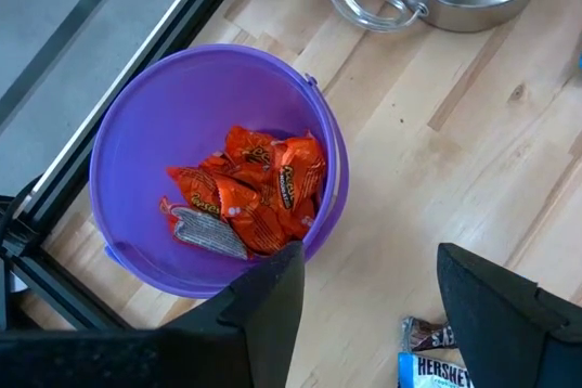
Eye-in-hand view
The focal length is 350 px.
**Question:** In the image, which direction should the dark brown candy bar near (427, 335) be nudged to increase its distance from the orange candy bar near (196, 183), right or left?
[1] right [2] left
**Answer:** 1

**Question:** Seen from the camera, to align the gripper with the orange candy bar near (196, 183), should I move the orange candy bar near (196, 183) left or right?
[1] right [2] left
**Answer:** 1

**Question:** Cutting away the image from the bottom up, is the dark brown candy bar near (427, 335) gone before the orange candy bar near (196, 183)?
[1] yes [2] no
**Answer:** 1

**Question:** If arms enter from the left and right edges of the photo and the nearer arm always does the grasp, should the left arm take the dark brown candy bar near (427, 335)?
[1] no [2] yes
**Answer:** 1

